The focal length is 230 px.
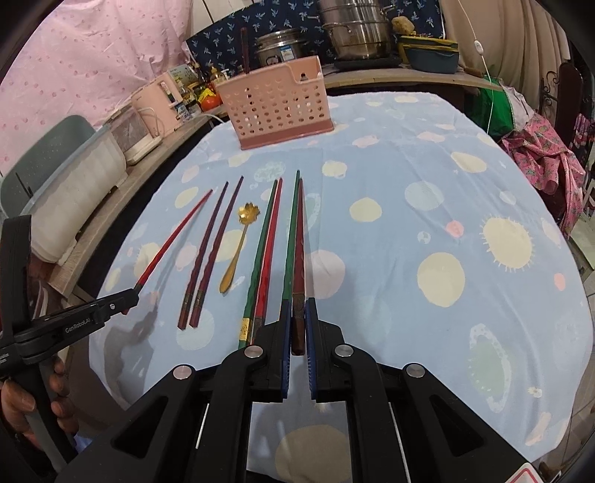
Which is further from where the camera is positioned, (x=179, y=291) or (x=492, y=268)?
(x=179, y=291)

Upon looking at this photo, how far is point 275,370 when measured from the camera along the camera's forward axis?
0.067 m

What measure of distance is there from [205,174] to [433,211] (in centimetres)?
37.9

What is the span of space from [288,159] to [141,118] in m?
0.735

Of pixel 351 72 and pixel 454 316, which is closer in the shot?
pixel 454 316

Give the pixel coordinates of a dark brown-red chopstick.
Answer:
[299, 242]

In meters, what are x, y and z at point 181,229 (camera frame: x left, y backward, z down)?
(0.169, -0.300, -0.029)

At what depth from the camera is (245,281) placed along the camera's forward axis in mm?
213

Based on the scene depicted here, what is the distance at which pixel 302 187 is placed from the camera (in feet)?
0.922

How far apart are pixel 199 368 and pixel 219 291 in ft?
0.257

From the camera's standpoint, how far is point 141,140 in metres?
0.599

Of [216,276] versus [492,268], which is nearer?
[492,268]

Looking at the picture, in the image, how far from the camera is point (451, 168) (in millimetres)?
233

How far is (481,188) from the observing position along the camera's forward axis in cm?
20.1

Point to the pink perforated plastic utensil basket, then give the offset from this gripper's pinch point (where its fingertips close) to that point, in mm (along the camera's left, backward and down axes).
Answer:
[279,108], offset (35, -215, -281)

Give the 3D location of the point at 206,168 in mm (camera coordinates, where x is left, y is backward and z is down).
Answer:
(182, -405, -159)

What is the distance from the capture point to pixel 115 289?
0.887ft

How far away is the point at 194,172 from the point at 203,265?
0.263m

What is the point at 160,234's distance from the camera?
1.029 ft
